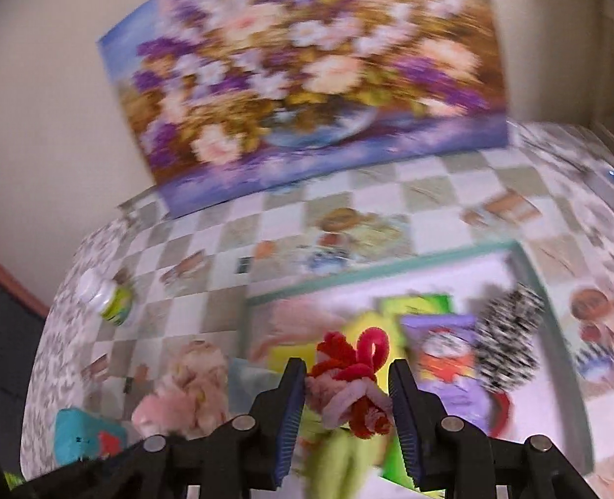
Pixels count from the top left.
Q: What's the distance to the flower painting at (309, 69) from the camera position?
A: Around 362 mm
Q: Is the camera closer to the purple pouch at (446, 358) than to the tray at (382, 263)? Return a boolean.
A: True
Q: Where along the depth axis is the spot at pixel (508, 243), counting from the camera?
A: Around 248 mm
Q: Work out how far the spot at pixel (534, 63) is from the camera's viewpoint.
A: Around 329 mm
Q: Is the spot at pixel (217, 237) or is the spot at pixel (429, 86) the farther one from the camera?
A: The spot at pixel (217, 237)
Q: Would the spot at pixel (273, 230) be more than 200 mm from the camera in this shot? Return a boolean.
A: True
Q: Can you tell how far the spot at pixel (182, 409) is from the camera?
A: Around 148 mm
